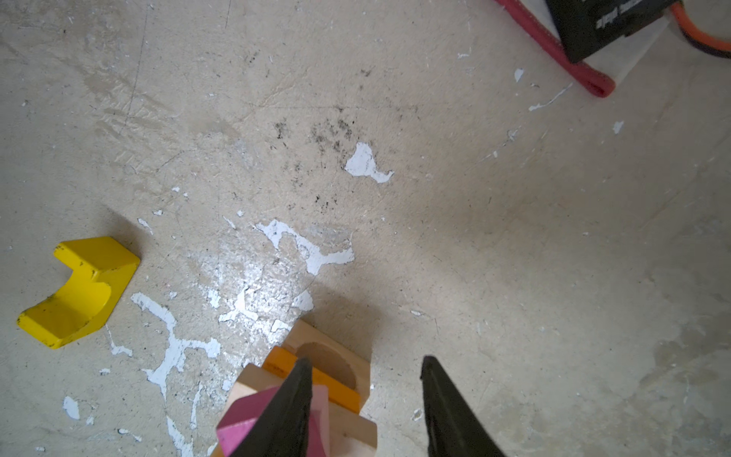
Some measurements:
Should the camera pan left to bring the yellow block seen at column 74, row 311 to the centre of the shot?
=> Yes
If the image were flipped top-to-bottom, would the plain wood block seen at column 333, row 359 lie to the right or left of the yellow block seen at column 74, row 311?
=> Right
